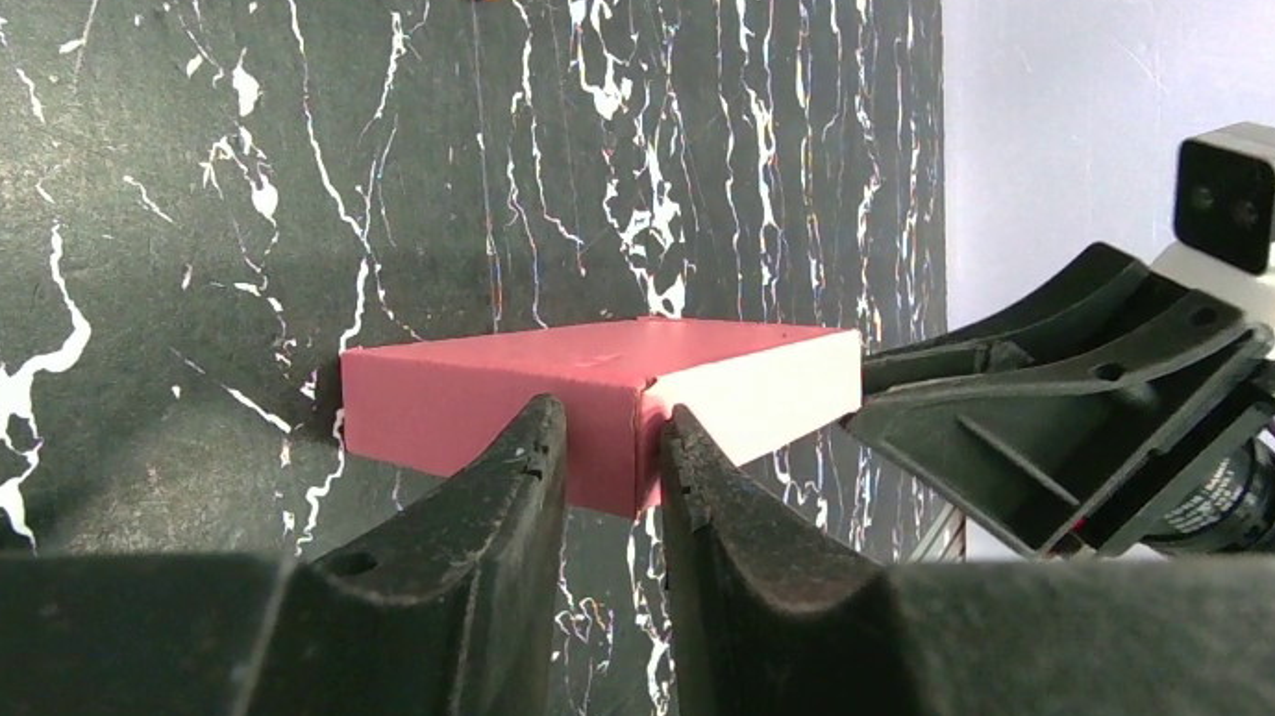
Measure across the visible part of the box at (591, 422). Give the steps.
Real size ≈ 14.0 cm
Edge pixels: (344, 445), (856, 398)
Size in the image = √((856 - 344)² + (445 - 398)²) = 514 px
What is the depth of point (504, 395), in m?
0.155
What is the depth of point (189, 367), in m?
0.155
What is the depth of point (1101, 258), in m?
0.286
